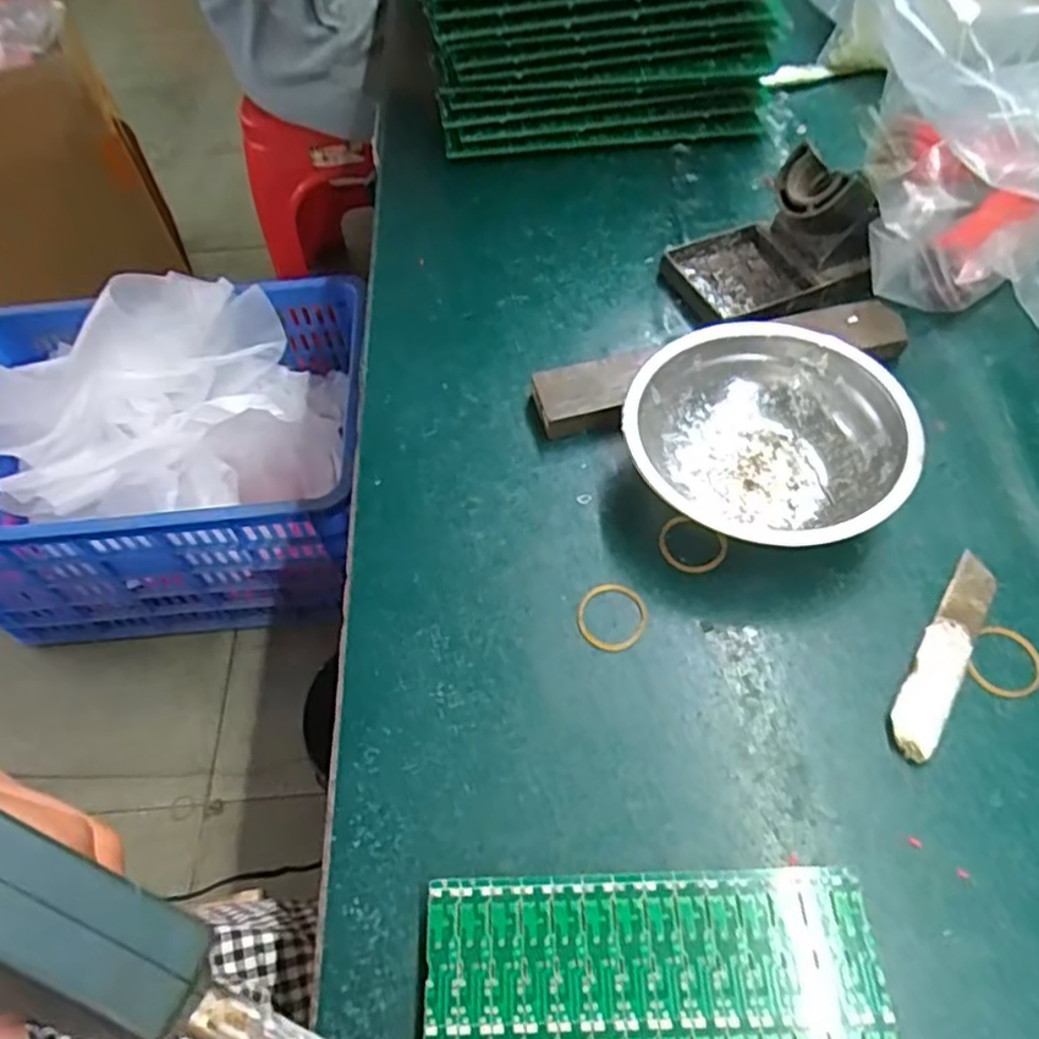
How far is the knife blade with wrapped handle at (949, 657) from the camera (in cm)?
31.7
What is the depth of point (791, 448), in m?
0.333
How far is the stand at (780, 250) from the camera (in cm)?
42.9
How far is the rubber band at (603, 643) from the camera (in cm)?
33.3
